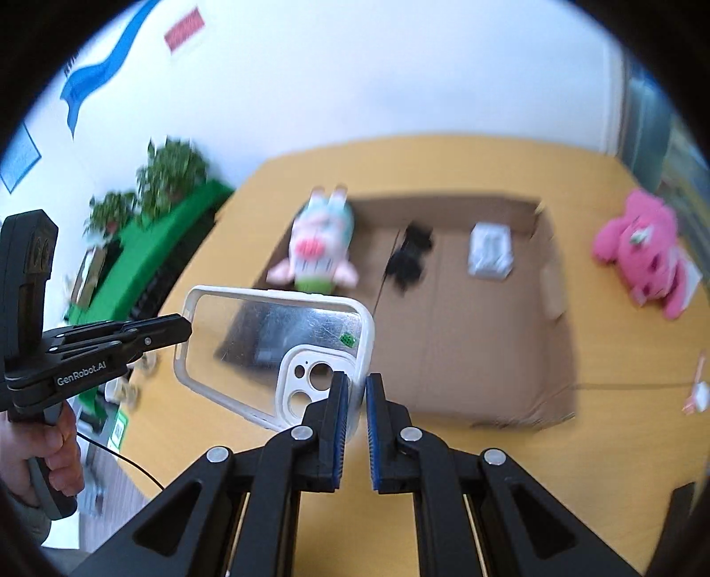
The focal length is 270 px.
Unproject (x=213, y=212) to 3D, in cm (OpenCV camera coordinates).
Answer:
(-71.5, -47.4, 118.4)

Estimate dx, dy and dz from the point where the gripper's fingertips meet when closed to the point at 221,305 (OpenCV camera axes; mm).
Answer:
(-90, -37, 36)

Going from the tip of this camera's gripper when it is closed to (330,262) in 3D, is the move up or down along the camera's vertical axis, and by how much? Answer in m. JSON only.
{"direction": "up", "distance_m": 0.103}

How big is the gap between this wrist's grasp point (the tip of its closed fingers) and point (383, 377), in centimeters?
22.3

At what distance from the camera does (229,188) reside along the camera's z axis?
116.1 centimetres

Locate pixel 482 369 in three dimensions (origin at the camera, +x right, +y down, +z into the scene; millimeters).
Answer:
(159, 79, 312)

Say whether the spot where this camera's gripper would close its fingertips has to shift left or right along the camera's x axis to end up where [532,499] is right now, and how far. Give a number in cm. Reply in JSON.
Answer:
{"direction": "right", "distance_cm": 4.2}

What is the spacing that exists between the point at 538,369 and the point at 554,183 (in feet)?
1.505

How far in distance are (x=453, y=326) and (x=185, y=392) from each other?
0.484 m

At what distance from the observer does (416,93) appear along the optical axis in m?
0.629

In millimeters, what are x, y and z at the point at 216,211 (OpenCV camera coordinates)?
(-700, -479, 1191)

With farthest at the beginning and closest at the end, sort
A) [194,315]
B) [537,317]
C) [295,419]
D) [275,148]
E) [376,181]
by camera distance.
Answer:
[275,148]
[376,181]
[537,317]
[194,315]
[295,419]

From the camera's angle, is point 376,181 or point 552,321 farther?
point 376,181

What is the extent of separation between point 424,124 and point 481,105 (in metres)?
0.202

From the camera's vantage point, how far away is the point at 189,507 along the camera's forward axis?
0.147 ft

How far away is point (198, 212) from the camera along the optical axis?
105.7cm

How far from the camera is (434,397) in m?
0.311

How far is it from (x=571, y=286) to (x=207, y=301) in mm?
464

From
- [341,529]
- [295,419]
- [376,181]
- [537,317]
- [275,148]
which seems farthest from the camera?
[275,148]

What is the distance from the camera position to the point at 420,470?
0.061 m

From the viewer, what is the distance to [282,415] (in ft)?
0.426

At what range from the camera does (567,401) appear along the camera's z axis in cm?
19.9

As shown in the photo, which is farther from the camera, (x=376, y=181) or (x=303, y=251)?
(x=376, y=181)

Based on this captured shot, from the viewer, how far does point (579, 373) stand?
259 mm

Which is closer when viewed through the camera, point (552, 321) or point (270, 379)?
point (270, 379)

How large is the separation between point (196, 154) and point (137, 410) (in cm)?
108.0

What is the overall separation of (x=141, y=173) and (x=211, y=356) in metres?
1.351
